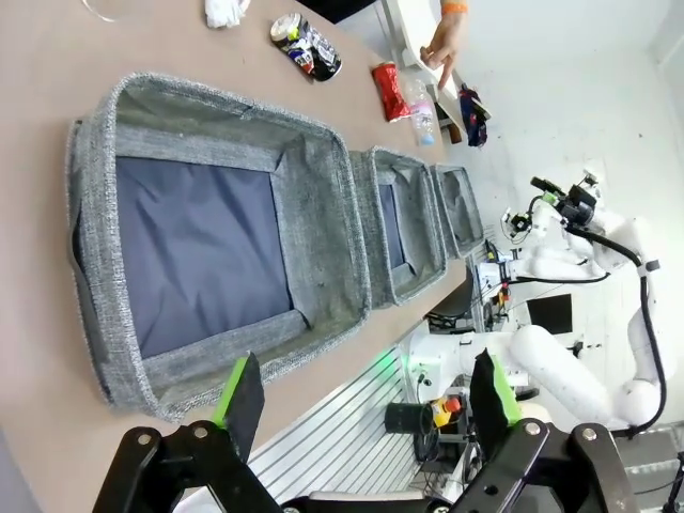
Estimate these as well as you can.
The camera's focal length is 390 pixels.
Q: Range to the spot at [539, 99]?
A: I'd say 3.135 metres.
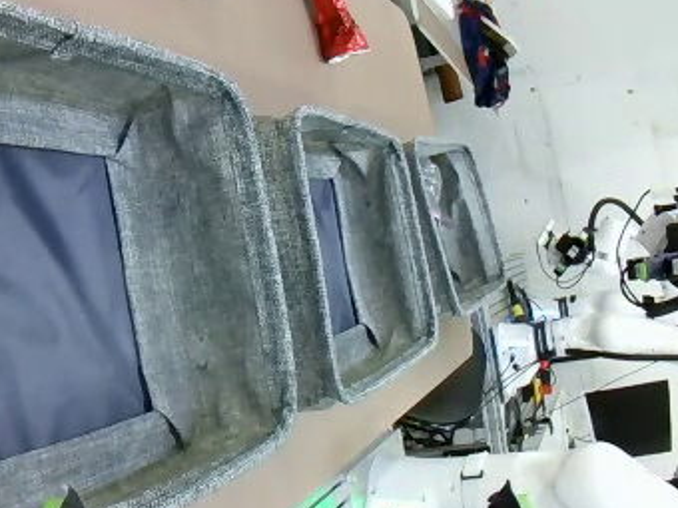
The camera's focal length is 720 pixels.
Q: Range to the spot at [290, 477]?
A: I'd say 0.578 metres.
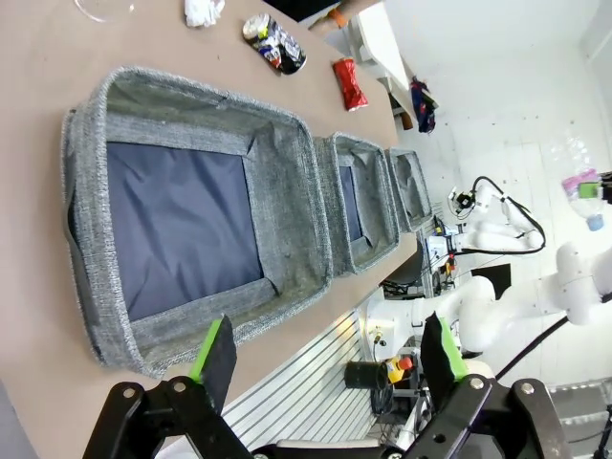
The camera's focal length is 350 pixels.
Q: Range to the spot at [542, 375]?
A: I'd say 3.050 metres.
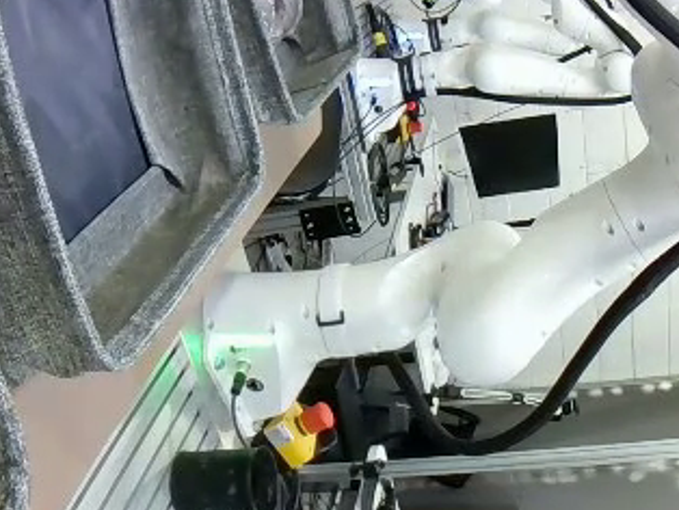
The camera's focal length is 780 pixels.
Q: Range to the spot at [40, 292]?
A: I'd say 0.328 metres.
